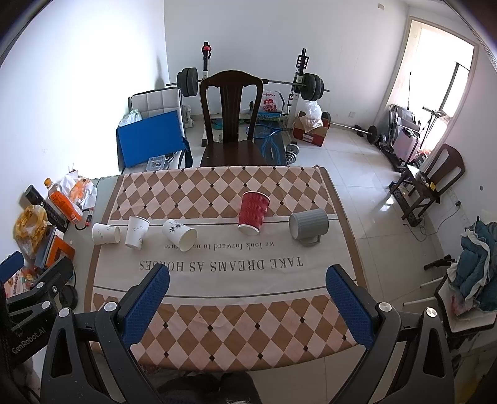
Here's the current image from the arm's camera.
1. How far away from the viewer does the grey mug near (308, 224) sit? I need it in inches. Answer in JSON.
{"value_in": 21}
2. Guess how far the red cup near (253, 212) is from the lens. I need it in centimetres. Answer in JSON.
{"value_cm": 57}
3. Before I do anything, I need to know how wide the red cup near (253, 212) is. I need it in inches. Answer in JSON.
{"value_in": 3}
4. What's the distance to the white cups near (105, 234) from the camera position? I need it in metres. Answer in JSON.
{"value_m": 0.50}
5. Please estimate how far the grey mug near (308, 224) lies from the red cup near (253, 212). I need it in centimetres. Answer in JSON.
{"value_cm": 17}
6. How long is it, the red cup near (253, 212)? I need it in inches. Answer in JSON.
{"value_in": 5}
